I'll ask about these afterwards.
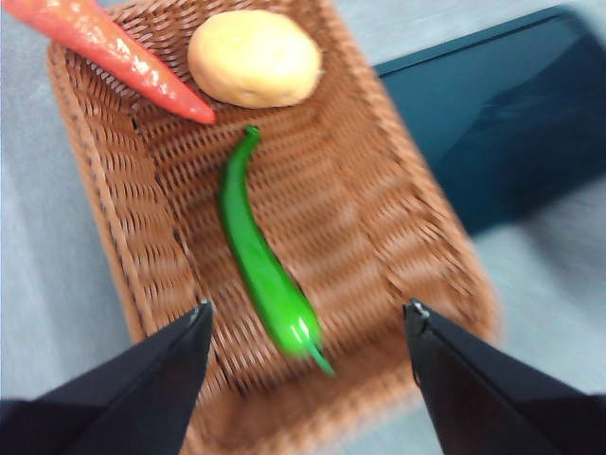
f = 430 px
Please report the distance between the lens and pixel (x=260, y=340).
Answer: 281 millimeters
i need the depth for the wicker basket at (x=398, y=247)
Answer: 293 millimeters
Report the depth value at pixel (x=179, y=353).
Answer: 103 millimeters
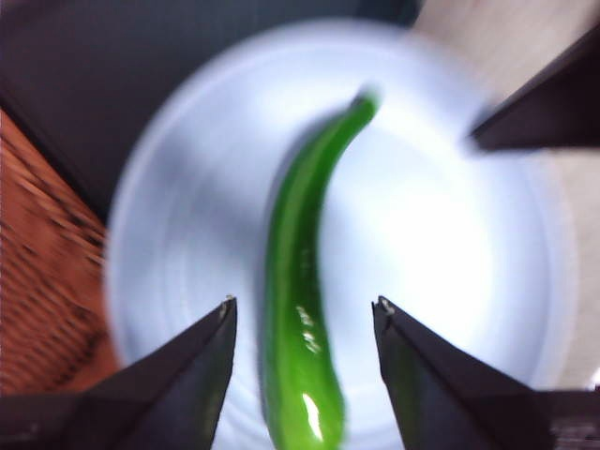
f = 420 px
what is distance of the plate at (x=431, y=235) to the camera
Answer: 262 millimeters
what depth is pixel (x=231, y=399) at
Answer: 230 millimeters
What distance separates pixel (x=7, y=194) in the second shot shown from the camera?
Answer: 213 millimeters
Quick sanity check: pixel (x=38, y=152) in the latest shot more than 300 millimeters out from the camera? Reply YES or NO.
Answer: NO
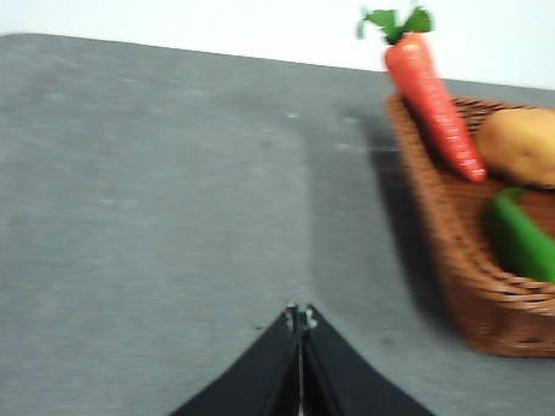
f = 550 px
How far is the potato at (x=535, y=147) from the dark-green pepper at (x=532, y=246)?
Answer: 136 millimeters
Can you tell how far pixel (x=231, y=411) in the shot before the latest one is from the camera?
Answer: 230 millimeters
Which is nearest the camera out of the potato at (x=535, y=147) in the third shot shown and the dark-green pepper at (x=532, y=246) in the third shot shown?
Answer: the dark-green pepper
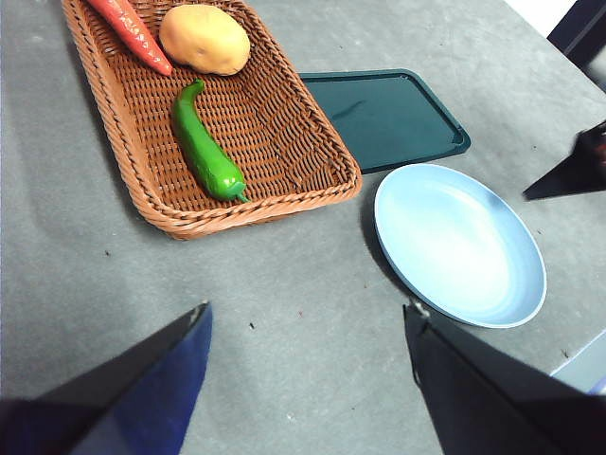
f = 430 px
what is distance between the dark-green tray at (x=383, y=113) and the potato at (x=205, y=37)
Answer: 245 millimeters
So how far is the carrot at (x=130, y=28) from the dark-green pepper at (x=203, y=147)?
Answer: 148 millimeters
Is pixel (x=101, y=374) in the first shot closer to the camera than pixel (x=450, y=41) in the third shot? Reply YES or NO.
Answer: YES
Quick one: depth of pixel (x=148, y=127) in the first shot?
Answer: 320 millimeters
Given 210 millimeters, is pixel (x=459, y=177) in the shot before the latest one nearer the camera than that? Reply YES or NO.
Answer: NO
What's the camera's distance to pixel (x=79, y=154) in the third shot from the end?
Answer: 241 millimeters
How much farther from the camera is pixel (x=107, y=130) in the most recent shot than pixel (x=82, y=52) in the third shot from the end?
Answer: 66 millimeters
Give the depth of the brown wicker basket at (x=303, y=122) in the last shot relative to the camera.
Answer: 421 millimeters
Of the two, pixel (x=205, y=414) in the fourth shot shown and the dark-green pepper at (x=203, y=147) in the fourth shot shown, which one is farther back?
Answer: the dark-green pepper at (x=203, y=147) in the fourth shot shown
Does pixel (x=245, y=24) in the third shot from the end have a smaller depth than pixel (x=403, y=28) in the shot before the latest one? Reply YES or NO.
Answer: YES
